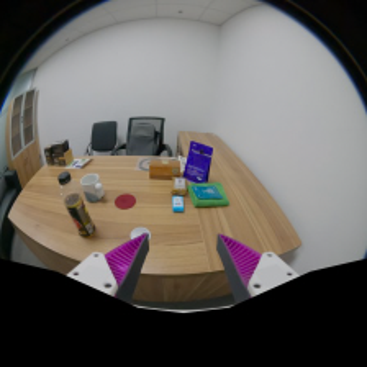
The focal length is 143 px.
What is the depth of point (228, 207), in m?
0.60
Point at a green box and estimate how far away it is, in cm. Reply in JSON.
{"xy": [212, 202], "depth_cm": 58.3}
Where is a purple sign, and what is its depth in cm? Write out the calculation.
Location: (199, 164)
Edges: (188, 160), (209, 165)
Apparent size = √((209 − 188)² + (165 − 160)²) = 22 px
Actual size ≈ 10.7 cm
Distance from the camera = focal length × actual size ÷ apparent size = 143 × 10.7 ÷ 22 = 69.5 cm
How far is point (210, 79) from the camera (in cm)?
150.4
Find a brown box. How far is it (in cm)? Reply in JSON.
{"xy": [163, 167], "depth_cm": 68.9}
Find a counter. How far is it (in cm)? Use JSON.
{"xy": [99, 235], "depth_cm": 40.0}
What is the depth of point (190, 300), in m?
0.96
